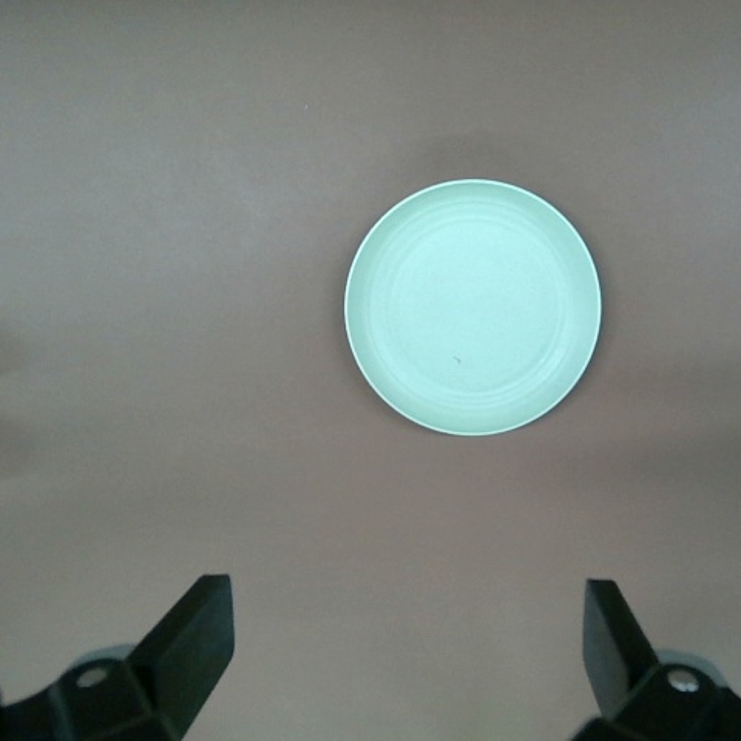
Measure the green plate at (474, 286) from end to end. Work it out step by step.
Real size: about 22.9 cm
Edges: (345, 307), (599, 307)
Size in pixels = 599 - 345 = 254 px
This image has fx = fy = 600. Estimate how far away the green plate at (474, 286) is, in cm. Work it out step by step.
Distance from the camera = focal length * real size / size in pixels = 600 * 22.9 / 254 = 54.1 cm
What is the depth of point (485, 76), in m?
0.515
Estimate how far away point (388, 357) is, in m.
0.551
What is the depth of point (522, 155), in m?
0.525
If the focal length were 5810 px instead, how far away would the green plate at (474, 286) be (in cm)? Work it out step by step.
Distance from the camera = focal length * real size / size in pixels = 5810 * 22.9 / 254 = 523.8 cm
